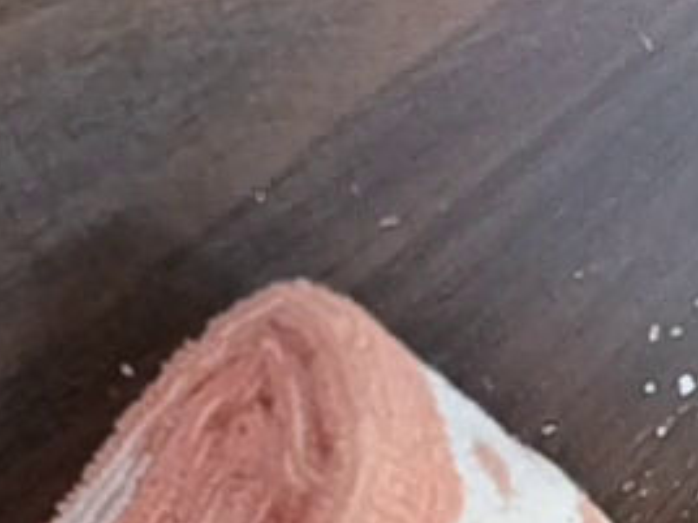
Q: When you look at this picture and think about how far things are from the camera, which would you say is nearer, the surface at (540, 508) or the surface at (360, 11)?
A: the surface at (540, 508)
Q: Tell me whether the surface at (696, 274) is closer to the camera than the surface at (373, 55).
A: nope
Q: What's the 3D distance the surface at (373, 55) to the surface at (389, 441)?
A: about 60 mm
